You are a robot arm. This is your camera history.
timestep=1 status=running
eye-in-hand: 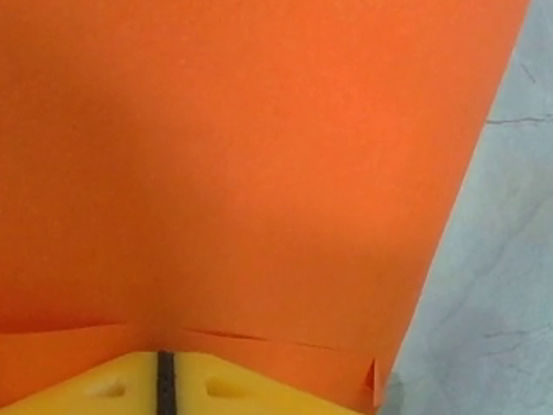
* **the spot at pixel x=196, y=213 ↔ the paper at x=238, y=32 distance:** 25 mm
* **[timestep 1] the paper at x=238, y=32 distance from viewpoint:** 89 mm
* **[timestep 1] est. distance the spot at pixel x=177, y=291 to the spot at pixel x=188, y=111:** 25 mm
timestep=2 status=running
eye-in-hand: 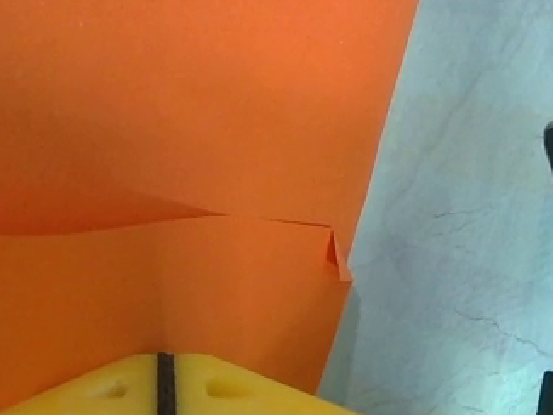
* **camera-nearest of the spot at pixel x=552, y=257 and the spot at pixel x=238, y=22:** the spot at pixel x=238, y=22
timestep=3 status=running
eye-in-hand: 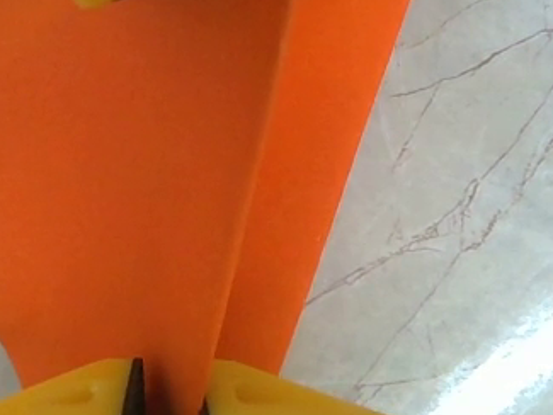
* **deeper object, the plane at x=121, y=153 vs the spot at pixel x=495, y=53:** the spot at pixel x=495, y=53
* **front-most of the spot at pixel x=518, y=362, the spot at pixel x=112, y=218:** the spot at pixel x=112, y=218
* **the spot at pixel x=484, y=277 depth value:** 113 mm
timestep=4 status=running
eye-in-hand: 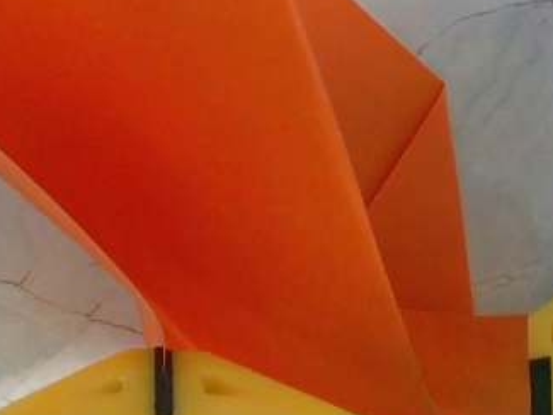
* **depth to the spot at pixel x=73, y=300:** 125 mm
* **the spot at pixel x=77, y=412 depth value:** 72 mm
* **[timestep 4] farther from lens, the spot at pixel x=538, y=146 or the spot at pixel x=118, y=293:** the spot at pixel x=538, y=146
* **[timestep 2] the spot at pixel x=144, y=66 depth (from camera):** 80 mm
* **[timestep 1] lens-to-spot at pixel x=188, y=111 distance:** 86 mm
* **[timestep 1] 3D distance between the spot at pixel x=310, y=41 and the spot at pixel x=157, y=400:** 54 mm
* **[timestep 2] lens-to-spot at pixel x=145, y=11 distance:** 79 mm
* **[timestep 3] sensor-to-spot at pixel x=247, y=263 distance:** 107 mm
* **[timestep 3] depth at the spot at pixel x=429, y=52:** 112 mm
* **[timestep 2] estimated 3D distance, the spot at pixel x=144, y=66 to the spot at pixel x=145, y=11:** 7 mm
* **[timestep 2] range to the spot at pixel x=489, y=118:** 164 mm
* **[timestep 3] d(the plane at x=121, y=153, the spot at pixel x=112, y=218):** 9 mm
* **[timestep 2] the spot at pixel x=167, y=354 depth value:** 89 mm
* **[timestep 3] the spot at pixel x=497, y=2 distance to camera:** 114 mm
